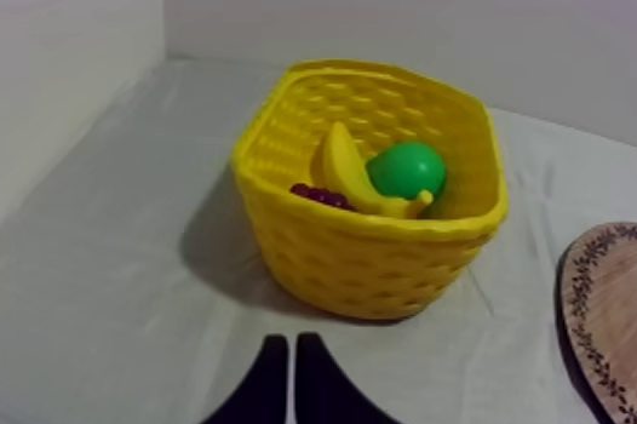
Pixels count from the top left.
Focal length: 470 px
If each were laid down on its own shelf, which would need the shorter shelf, the yellow basket at column 367, row 265 or the green fruit at column 406, row 170? Answer in JSON.

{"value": "the green fruit"}

Which of the yellow basket at column 367, row 265 or the green fruit at column 406, row 170 would leave more free room in a box after being packed? Answer in JSON.

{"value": "the green fruit"}

